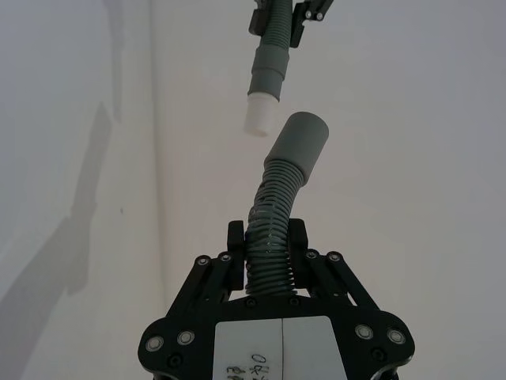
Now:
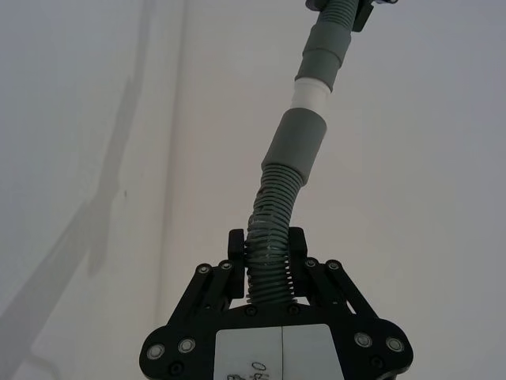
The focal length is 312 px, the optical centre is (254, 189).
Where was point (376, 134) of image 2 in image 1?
[342, 132]
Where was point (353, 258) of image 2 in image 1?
[339, 247]
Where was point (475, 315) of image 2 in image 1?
[458, 283]
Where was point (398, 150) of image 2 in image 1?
[365, 143]
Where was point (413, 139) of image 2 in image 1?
[376, 131]
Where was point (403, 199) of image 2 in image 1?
[376, 187]
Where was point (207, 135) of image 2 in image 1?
[188, 155]
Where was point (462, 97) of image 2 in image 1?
[415, 87]
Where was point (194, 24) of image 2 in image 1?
[162, 56]
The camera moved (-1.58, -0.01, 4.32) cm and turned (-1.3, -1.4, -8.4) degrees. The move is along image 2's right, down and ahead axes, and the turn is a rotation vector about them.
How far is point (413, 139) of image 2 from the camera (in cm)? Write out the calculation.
Same point in image 1: (376, 131)
Lens distortion: small
Without the rotation = (376, 131) rotated by (1.3, 1.4, 8.4) degrees = (393, 142)
Disparity in x = 393 - 413 = -20 px
Pixels from centre = 393 - 254 = 139 px
Depth = (focal length * move right - pixels from centre * move ahead) / disparity = (312 * (-1.58) - 139 * 4.32) / (-20) = (-492.96 - 600.48) / (-20) = -1093.44 / (-20) = 54.7 cm
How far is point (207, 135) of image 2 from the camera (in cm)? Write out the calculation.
Same point in image 1: (188, 155)
Lens distortion: small
Without the rotation = (188, 155) rotated by (1.3, 1.4, 8.4) degrees = (202, 139)
Disparity in x = 202 - 207 = -5 px, too small to triangulate
Depth ~ 48.7 cm
